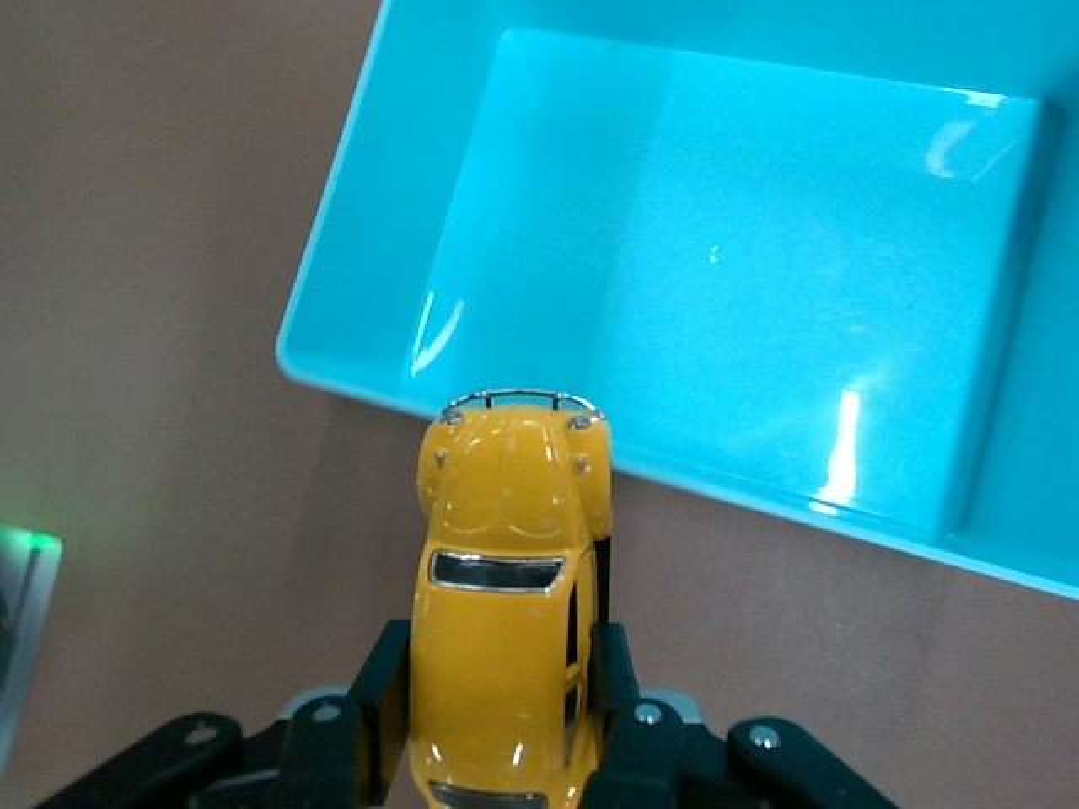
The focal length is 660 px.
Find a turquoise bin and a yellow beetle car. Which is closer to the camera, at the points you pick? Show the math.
Turquoise bin: at (769, 228), depth ~ 33.8 cm
Yellow beetle car: at (515, 471), depth ~ 14.9 cm
Comparison: 14.9 < 33.8
Closer: yellow beetle car
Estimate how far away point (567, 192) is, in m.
0.36
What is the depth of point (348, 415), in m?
0.38
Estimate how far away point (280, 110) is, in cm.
40.9
